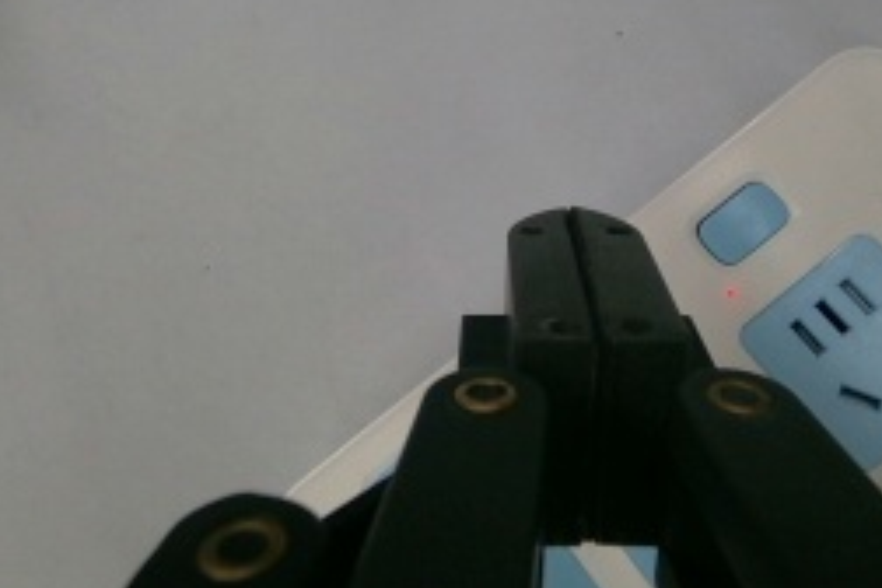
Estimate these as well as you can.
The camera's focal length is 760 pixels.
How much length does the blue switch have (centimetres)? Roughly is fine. 2
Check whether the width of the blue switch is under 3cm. yep
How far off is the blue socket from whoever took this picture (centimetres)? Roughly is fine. 14
